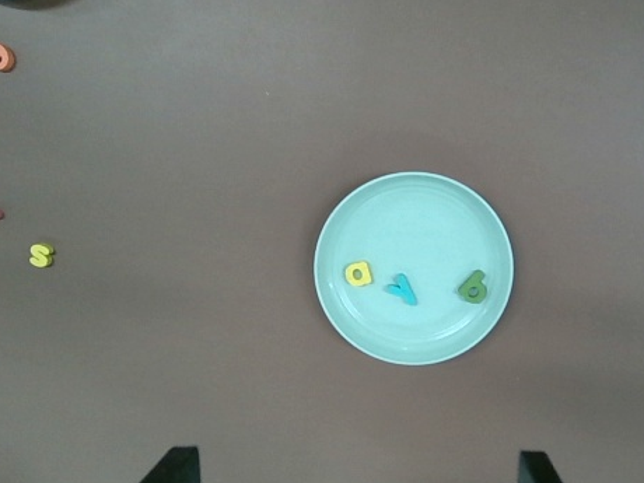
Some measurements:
To fit around the blue plate near (422, 231), the fingers should spread 199mm.
Judging by eye, the blue plate near (422, 231) is 551mm from the camera.
